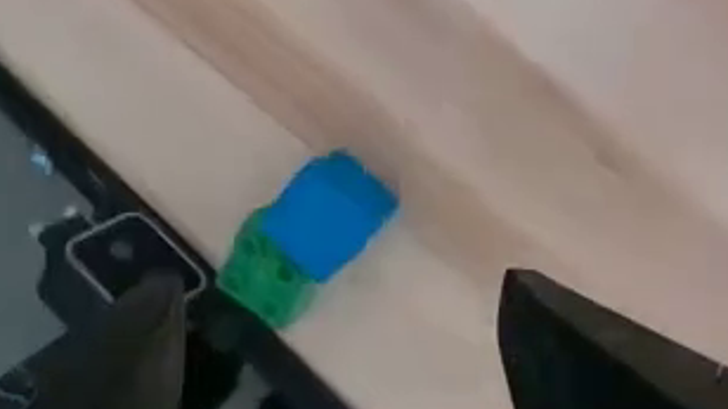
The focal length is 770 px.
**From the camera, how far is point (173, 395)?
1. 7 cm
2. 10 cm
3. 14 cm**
2

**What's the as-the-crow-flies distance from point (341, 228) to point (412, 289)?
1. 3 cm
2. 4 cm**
2

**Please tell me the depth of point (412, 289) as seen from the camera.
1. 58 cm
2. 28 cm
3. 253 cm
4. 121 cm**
2

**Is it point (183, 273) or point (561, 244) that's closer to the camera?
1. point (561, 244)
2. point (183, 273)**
1

